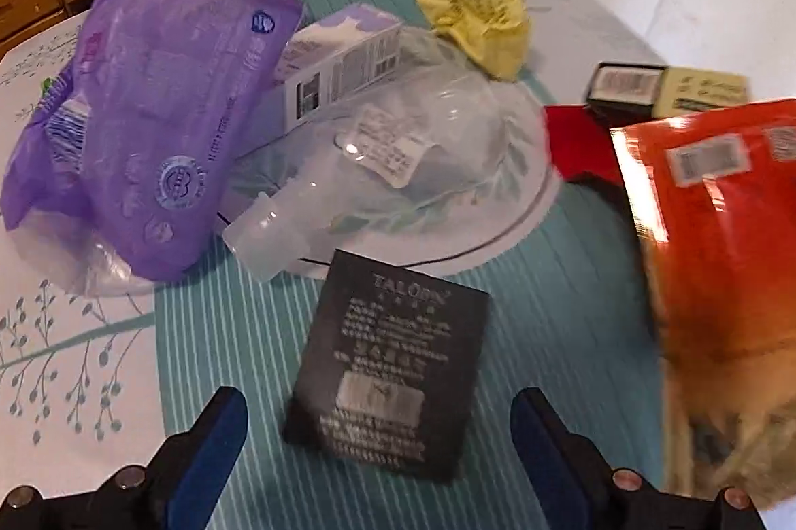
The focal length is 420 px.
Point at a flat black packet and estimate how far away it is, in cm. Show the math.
Position in the image: (390, 363)
Edge pixels: (365, 463), (419, 273)
Size in the image = √((419 - 365)² + (463 - 273)²) = 198 px
Real size ≈ 6.9 cm
Depth = focal length × real size / size in the image = 420 × 6.9 / 198 = 14.6 cm
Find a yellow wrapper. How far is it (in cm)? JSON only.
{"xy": [478, 24], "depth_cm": 20.5}
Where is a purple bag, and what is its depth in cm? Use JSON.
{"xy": [138, 112], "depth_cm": 12.2}
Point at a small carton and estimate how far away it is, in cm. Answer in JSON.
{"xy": [335, 64], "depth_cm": 18.4}
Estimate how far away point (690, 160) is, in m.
0.107
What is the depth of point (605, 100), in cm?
17.5
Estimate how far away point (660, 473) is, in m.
0.127
